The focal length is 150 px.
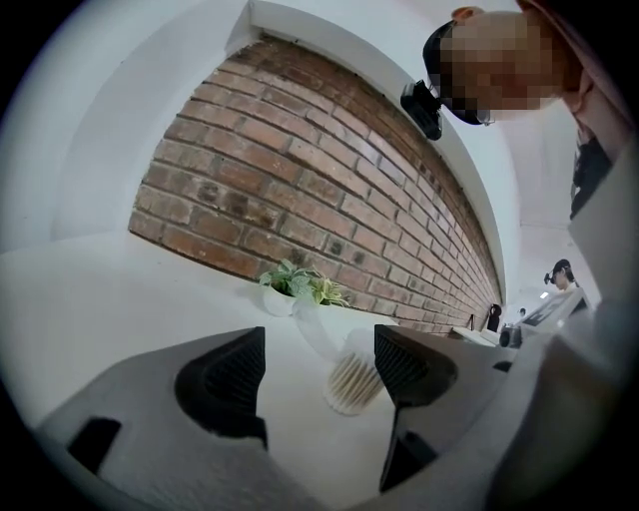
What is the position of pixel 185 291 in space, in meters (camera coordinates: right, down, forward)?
(-0.201, 0.057, 0.182)

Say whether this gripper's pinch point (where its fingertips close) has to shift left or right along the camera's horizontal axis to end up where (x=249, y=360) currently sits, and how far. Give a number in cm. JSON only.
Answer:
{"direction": "left", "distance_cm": 4.5}

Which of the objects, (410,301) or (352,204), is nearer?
(352,204)

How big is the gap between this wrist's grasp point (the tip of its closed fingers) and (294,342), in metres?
0.12

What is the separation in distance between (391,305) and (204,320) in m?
0.54

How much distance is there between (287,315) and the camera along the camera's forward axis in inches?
9.48

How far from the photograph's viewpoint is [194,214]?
0.857ft

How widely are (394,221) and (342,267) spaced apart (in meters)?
0.23

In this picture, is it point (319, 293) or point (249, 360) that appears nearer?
point (249, 360)

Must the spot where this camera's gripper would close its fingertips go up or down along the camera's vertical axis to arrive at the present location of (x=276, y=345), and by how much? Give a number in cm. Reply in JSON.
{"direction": "down", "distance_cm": 6.7}

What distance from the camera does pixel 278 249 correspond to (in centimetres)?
33.4

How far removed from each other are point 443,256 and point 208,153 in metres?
0.91

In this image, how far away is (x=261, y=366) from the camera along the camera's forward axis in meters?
0.08

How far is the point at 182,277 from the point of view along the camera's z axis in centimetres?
20.6

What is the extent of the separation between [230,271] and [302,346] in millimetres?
225

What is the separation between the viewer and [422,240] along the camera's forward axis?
1.635 feet

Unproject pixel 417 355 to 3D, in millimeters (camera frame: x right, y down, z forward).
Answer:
(40, 41, 47)

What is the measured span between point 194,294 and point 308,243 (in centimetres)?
25.0

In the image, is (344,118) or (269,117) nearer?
(269,117)

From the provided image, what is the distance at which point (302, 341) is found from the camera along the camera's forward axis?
0.664 feet

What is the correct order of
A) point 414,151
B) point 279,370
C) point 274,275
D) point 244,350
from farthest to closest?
point 414,151 > point 274,275 > point 279,370 > point 244,350

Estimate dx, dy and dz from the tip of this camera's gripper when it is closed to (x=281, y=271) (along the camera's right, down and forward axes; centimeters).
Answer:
(-6.8, -2.4, 13.0)

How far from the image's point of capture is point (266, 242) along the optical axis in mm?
323

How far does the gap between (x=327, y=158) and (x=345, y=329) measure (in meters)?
0.40

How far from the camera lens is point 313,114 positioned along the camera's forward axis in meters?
0.30

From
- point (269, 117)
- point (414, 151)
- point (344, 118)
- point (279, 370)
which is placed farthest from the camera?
point (414, 151)

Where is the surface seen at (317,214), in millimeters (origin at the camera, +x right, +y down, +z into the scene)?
(-3, -95, 351)
